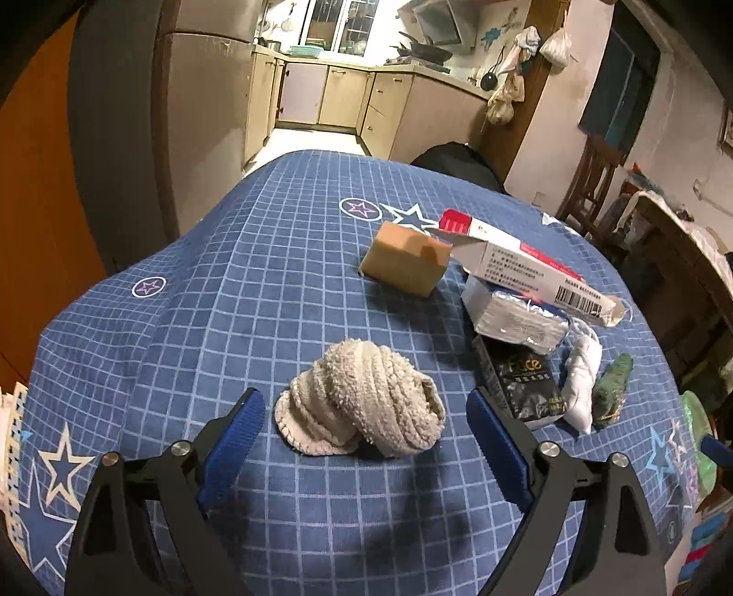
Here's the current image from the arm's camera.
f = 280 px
From the camera's viewpoint, is the point at 392,159 closer in than the point at 224,122?
No
So how far away from us is the point at 344,414 in this picture? Reply in plain English.
From where the picture was taken, the point at 344,414 is about 0.106 metres away.
So how far away from us is the point at 363,243 in this picture? Reply in plain English.
The point at 363,243 appears at a camera distance of 0.224 metres.
Would the point at 406,186 be farther from the viewpoint than the point at 190,425?
Yes
Length of the straight line joining the point at 190,425 and the point at 363,243? Reply in plain English.
The vector from the point at 190,425 to the point at 363,243 has a length of 0.180 metres.
Give me the direct distance from the point at 316,477 to the point at 224,122. Reply in plain English.
Measured in 3D, the distance from the point at 316,477 to the point at 224,122 is 1.035 metres.
From this vantage point, how far off is the point at 316,477? Reply in plain English.
The point at 316,477 appears at a camera distance of 0.106 metres.
